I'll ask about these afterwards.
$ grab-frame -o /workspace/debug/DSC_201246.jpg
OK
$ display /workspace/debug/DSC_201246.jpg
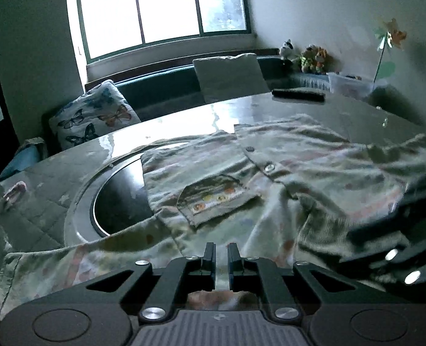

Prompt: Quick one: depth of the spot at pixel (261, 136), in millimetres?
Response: Along the camera's viewing axis, the spot at pixel (261, 136) is 383mm out.

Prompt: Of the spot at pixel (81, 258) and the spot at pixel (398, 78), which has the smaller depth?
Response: Of the spot at pixel (81, 258) and the spot at pixel (398, 78), the one in front from the camera's view is the spot at pixel (81, 258).

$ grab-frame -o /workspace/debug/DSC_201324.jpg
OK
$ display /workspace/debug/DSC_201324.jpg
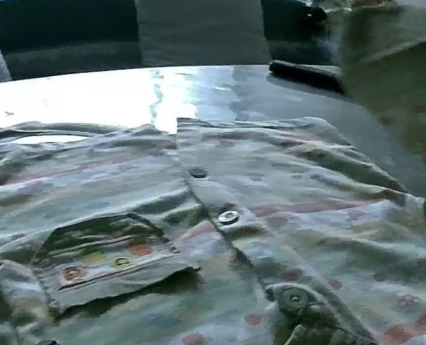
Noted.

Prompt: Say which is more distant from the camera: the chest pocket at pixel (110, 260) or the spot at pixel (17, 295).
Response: In terms of distance to the camera, between the chest pocket at pixel (110, 260) and the spot at pixel (17, 295) the larger belongs to the chest pocket at pixel (110, 260).

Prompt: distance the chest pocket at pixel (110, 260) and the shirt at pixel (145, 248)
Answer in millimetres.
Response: In the real scene, the chest pocket at pixel (110, 260) and the shirt at pixel (145, 248) are separated by 24mm, point to point.

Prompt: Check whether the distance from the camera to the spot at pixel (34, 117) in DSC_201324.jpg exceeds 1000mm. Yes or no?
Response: no

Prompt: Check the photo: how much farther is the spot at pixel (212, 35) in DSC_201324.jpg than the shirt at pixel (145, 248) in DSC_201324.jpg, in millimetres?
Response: The range offset of the spot at pixel (212, 35) in DSC_201324.jpg beyond the shirt at pixel (145, 248) in DSC_201324.jpg is 1651mm.

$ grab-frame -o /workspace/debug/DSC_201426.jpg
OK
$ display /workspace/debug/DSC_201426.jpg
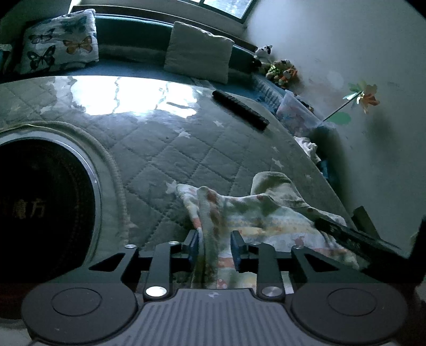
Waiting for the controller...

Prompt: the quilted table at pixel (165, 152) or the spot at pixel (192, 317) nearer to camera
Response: Between the quilted table at pixel (165, 152) and the spot at pixel (192, 317), the lens is nearest to the spot at pixel (192, 317).

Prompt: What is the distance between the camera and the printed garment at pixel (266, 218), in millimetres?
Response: In this image, the depth of the printed garment at pixel (266, 218) is roughly 235mm.

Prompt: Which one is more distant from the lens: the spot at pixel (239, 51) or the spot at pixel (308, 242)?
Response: Looking at the spot at pixel (239, 51) and the spot at pixel (308, 242), the one further back is the spot at pixel (239, 51).

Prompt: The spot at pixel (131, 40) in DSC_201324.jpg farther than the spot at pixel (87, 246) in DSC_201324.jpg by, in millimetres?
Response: From the viewpoint, the spot at pixel (131, 40) in DSC_201324.jpg is farther than the spot at pixel (87, 246) in DSC_201324.jpg by approximately 1631mm.

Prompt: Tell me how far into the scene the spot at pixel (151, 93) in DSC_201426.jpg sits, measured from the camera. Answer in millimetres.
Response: The range from the camera to the spot at pixel (151, 93) in DSC_201426.jpg is 364mm.

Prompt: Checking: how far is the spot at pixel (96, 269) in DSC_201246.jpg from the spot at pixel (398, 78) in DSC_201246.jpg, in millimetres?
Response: From the spot at pixel (96, 269) in DSC_201246.jpg to the spot at pixel (398, 78) in DSC_201246.jpg it is 1842mm.

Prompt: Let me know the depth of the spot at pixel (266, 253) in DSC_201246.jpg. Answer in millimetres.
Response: The spot at pixel (266, 253) in DSC_201246.jpg lies at roughly 170mm from the camera.

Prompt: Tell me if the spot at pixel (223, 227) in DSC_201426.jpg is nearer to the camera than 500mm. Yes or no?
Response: yes

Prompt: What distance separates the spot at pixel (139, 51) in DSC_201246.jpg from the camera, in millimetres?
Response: From where the picture was taken, the spot at pixel (139, 51) in DSC_201246.jpg is about 2175mm away.

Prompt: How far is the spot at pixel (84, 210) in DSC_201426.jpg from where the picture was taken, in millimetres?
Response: The spot at pixel (84, 210) in DSC_201426.jpg lies at roughly 169mm from the camera.

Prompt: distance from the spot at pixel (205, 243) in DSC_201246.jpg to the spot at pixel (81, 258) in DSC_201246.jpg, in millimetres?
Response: Measured point to point, the spot at pixel (205, 243) in DSC_201246.jpg and the spot at pixel (81, 258) in DSC_201246.jpg are 133mm apart.

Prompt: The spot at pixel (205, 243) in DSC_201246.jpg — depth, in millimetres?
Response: The spot at pixel (205, 243) in DSC_201246.jpg appears at a camera distance of 199mm.

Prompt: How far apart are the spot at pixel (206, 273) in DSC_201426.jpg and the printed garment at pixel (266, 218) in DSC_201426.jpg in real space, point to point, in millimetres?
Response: A string stretched from the spot at pixel (206, 273) in DSC_201426.jpg to the printed garment at pixel (266, 218) in DSC_201426.jpg would measure 112mm.

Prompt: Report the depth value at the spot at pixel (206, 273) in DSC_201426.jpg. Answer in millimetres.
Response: The spot at pixel (206, 273) in DSC_201426.jpg appears at a camera distance of 154mm.

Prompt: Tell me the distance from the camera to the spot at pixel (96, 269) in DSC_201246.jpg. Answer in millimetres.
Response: The distance between the camera and the spot at pixel (96, 269) in DSC_201246.jpg comes out to 184mm.

